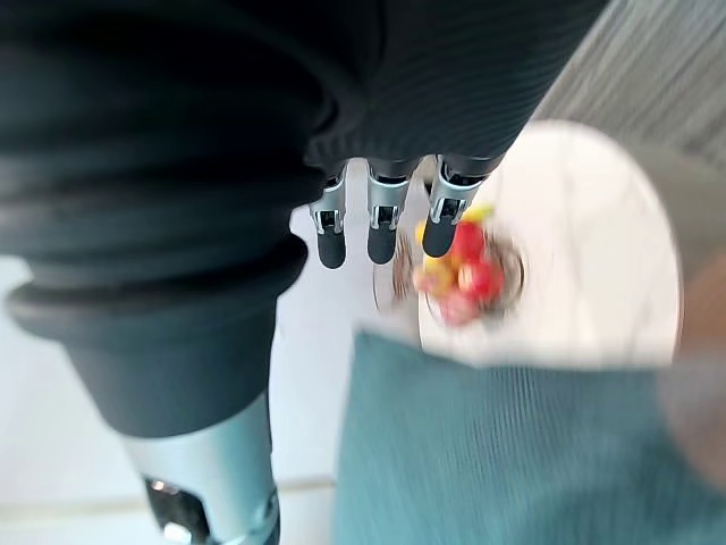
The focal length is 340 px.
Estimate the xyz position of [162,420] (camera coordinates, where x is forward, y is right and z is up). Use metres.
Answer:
(0.061, -0.034, -0.024)

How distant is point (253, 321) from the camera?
0.06 m

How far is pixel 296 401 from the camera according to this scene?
0.81m

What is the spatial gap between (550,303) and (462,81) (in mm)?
495

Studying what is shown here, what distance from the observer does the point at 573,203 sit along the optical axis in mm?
449

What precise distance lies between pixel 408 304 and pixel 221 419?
941 mm

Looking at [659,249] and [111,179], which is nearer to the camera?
[111,179]

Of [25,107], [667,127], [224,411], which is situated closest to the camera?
[25,107]

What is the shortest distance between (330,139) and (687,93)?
792 millimetres

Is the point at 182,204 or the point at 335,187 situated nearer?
the point at 182,204

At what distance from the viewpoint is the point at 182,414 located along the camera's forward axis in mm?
61

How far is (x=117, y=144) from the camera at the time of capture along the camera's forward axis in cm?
4.1

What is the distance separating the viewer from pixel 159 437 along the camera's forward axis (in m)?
0.06

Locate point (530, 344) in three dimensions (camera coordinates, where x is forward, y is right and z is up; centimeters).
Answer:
(51.8, 26.5, -8.6)

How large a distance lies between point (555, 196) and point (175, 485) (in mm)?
543

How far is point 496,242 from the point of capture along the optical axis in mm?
596

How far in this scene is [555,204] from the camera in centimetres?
47.8
